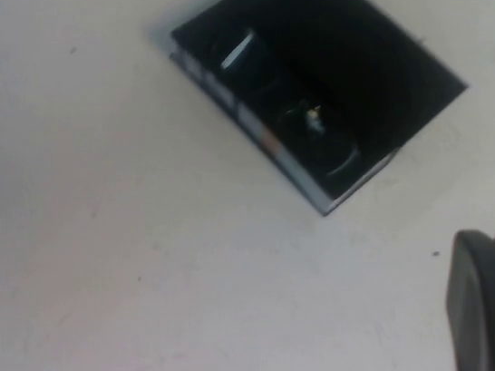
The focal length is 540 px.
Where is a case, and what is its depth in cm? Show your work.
Pixel: (273, 150)
Opposite edges: (245, 131), (374, 6)
Apparent size = √((374 - 245)² + (131 - 6)²) = 180 px
True size ≈ 12.7 cm
Distance = focal length · true size / apparent size = 540 · 12.7 / 180 = 38.1 cm
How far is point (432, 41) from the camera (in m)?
0.439
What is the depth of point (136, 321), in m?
0.344
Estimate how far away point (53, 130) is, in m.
0.380
